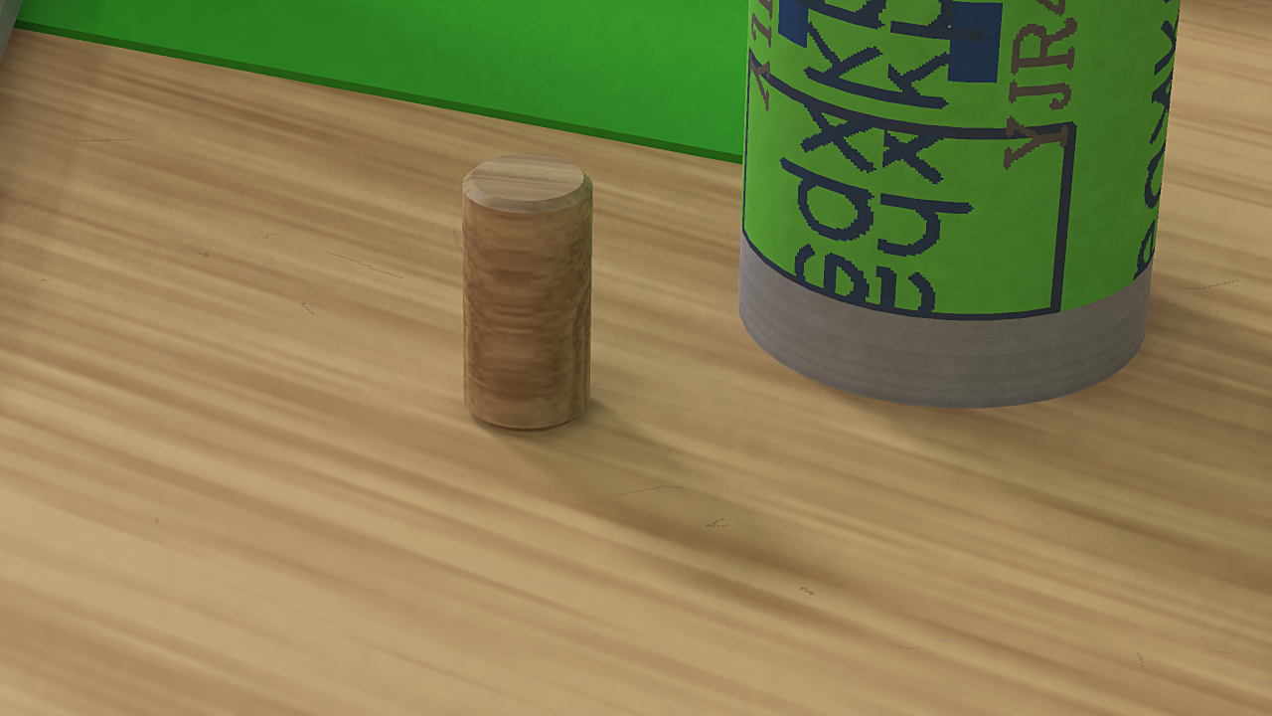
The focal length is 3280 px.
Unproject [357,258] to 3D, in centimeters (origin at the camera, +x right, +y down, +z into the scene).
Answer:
(-4.6, -1.6, 53.9)

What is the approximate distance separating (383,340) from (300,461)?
0.130 ft

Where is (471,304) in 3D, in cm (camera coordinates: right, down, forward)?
(-2.4, -0.8, 48.2)

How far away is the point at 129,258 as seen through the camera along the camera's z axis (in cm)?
53.7

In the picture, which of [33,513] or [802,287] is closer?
[33,513]

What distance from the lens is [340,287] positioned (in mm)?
529

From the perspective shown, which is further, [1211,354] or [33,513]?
[1211,354]

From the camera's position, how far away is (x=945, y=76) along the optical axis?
0.472 metres

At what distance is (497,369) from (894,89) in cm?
7.1

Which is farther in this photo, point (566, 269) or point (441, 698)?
point (566, 269)

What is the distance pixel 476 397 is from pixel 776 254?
2.06 inches

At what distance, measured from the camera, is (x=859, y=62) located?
476 millimetres

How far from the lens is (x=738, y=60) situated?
2.007 ft

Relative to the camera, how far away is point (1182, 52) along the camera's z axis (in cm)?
62.4

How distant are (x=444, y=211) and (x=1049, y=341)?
115mm

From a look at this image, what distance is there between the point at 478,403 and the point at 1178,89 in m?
0.182

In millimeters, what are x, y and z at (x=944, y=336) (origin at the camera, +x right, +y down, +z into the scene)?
(46, -3, 492)

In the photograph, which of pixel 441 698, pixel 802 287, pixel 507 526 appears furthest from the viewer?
pixel 802 287

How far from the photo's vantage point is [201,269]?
21.02 inches

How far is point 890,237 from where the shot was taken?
19.14 inches

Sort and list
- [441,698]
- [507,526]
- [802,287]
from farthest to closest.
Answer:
[802,287] > [507,526] > [441,698]

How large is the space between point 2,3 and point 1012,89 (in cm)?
21.6

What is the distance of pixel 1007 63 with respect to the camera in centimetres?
47.1
